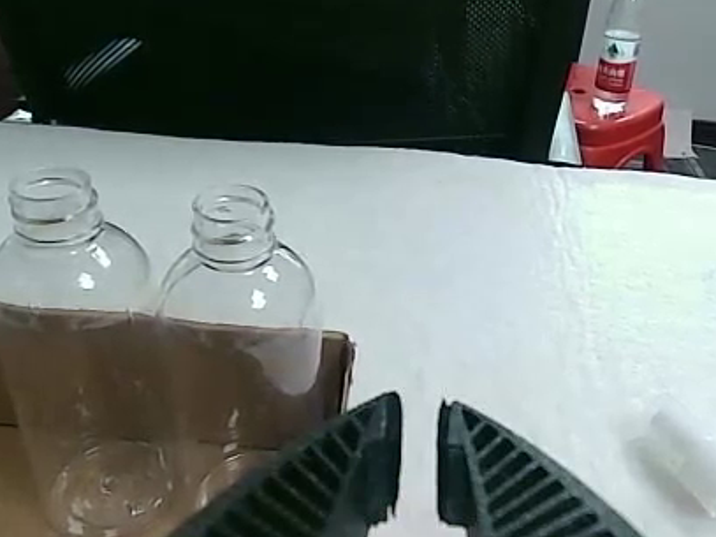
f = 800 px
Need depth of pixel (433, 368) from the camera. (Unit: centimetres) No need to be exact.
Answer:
37 cm.
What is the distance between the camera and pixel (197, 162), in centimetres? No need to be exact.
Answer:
Maybe 54 cm.
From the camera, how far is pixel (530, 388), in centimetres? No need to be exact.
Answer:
About 36 cm from the camera.
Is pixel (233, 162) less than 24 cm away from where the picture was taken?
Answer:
No
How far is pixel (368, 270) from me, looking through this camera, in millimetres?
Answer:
The depth is 439 mm.
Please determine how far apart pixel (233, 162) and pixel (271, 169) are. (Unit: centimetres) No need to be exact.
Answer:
Estimated: 3 cm.
